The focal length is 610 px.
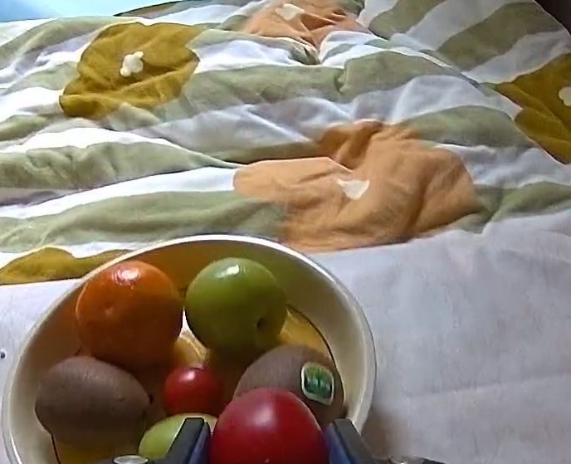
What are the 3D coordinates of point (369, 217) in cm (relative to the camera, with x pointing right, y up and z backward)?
(9.5, 1.8, -69.4)

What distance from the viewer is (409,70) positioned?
0.863 m

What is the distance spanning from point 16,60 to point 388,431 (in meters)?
1.093

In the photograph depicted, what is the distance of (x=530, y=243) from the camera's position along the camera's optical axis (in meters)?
0.401

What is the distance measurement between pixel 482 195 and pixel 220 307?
0.475 m

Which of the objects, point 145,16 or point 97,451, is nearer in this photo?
point 97,451

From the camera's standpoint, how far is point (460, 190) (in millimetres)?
709

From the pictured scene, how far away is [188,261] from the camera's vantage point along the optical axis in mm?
386

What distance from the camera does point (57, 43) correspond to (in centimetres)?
110.6

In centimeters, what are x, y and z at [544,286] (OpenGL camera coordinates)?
(16.4, -3.2, -36.9)

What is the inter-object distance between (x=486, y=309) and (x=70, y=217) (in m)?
0.578

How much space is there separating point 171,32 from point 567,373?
34.25 inches

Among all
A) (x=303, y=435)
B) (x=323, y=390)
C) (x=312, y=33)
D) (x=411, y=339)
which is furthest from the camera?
(x=312, y=33)

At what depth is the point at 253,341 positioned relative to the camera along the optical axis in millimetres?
325

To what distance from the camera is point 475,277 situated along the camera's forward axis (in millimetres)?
382

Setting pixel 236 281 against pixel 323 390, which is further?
pixel 236 281

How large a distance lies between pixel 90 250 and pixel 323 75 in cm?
41.4

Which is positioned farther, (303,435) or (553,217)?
(553,217)

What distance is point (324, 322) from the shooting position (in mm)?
348

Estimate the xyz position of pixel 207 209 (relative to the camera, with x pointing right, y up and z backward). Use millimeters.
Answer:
(-91, 27, -724)

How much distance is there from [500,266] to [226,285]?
0.181 metres

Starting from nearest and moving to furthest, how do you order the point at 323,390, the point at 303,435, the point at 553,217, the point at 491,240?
the point at 303,435, the point at 323,390, the point at 491,240, the point at 553,217

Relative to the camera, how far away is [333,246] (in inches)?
26.50
